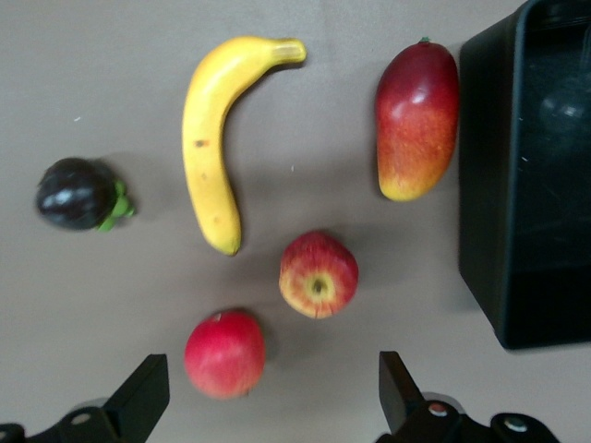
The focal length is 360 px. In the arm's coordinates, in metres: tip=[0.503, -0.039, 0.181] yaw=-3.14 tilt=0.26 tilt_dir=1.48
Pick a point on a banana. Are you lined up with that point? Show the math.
Banana: pixel (211, 138)
Going straight down, the gripper lands at: (291, 224)
Error right in the picture: about -0.061 m
Error up in the picture: about 0.085 m
Picture right, in the arm's axes = (cos(yaw), sin(yaw)) = (cos(-3.14), sin(-3.14)) = (-1.000, -0.002)
Picture up, in the arm's axes = (-sin(yaw), cos(yaw)) = (0.002, -1.000)
Move = error right * picture right + error up * picture up = -0.061 * (-1.000, -0.002) + 0.085 * (0.002, -1.000) = (0.061, -0.085) m
New position = tip + move = (0.503, -0.039) + (0.061, -0.085) = (0.564, -0.124) m
Length of the move = sqrt(0.061^2 + (-0.085)^2) = 0.105 m
Lined up (within 0.02 m)? 0.105 >= 0.02, so no
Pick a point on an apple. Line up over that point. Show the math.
Apple: pixel (319, 275)
Going straight down, the gripper lands at: (291, 224)
Error right in the picture: about 0.024 m
Error up in the picture: about -0.024 m
Picture right, in the arm's axes = (cos(yaw), sin(yaw)) = (cos(-3.14), sin(-3.14)) = (-1.000, -0.002)
Picture up, in the arm's axes = (-sin(yaw), cos(yaw)) = (0.002, -1.000)
Move = error right * picture right + error up * picture up = 0.024 * (-1.000, -0.002) + (-0.024) * (0.002, -1.000) = (-0.024, 0.024) m
New position = tip + move = (0.503, -0.039) + (-0.024, 0.024) = (0.479, -0.015) m
Length of the move = sqrt((-0.024)^2 + 0.024^2) = 0.034 m
Lined up to begin with (within 0.02 m)? 0.034 >= 0.02, so no
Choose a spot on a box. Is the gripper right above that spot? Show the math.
Box: pixel (531, 185)
Going straight down, the gripper lands at: (291, 224)
Error right in the picture: about 0.222 m
Error up in the picture: about 0.036 m
Picture right, in the arm's axes = (cos(yaw), sin(yaw)) = (cos(-3.14), sin(-3.14)) = (-1.000, -0.002)
Picture up, in the arm's axes = (-sin(yaw), cos(yaw)) = (0.002, -1.000)
Move = error right * picture right + error up * picture up = 0.222 * (-1.000, -0.002) + 0.036 * (0.002, -1.000) = (-0.222, -0.036) m
New position = tip + move = (0.503, -0.039) + (-0.222, -0.036) = (0.281, -0.075) m
Length of the move = sqrt((-0.222)^2 + (-0.036)^2) = 0.225 m
Lined up (within 0.02 m)? 0.225 >= 0.02, so no
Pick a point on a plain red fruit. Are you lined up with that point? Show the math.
Plain red fruit: pixel (223, 353)
Going straight down, the gripper lands at: (291, 224)
Error right in the picture: about -0.061 m
Error up in the picture: about -0.100 m
Picture right, in the arm's axes = (cos(yaw), sin(yaw)) = (cos(-3.14), sin(-3.14)) = (-1.000, -0.002)
Picture up, in the arm's axes = (-sin(yaw), cos(yaw)) = (0.002, -1.000)
Move = error right * picture right + error up * picture up = -0.061 * (-1.000, -0.002) + (-0.100) * (0.002, -1.000) = (0.061, 0.100) m
New position = tip + move = (0.503, -0.039) + (0.061, 0.100) = (0.564, 0.061) m
Length of the move = sqrt(0.061^2 + 0.100^2) = 0.117 m
Lined up (within 0.02 m)? 0.117 >= 0.02, so no
